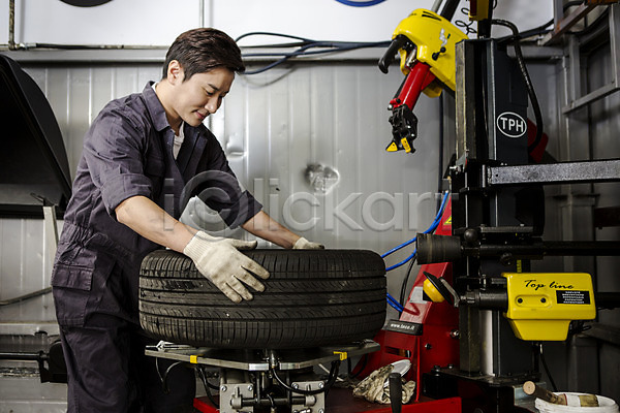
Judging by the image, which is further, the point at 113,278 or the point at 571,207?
the point at 571,207

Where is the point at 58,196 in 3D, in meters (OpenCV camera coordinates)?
(-1.11, -0.04, 2.24)

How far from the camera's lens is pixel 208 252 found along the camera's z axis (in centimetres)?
112

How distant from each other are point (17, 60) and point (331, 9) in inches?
57.1

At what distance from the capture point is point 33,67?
7.63 ft

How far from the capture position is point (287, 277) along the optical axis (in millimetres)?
1101

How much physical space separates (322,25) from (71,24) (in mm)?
1159

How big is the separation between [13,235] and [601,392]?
269cm

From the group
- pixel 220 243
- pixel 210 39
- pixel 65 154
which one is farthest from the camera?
pixel 65 154

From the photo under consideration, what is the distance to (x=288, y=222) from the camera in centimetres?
234

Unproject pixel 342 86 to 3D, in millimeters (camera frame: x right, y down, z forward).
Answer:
(152, -562, 2361)

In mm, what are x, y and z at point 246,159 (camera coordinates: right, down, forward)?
(-295, -218, 2346)

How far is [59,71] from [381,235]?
5.49 feet

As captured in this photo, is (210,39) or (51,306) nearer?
(210,39)

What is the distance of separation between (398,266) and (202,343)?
1248 millimetres

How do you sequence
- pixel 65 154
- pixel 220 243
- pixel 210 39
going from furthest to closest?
pixel 65 154, pixel 210 39, pixel 220 243

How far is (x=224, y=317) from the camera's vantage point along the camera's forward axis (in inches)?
42.9

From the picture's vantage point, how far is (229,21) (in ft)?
7.65

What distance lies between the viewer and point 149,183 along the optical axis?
1.29 meters

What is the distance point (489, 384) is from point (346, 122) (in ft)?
4.41

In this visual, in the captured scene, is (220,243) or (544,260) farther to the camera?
(544,260)

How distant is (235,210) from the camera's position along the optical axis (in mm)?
1866

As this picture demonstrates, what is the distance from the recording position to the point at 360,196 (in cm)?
235
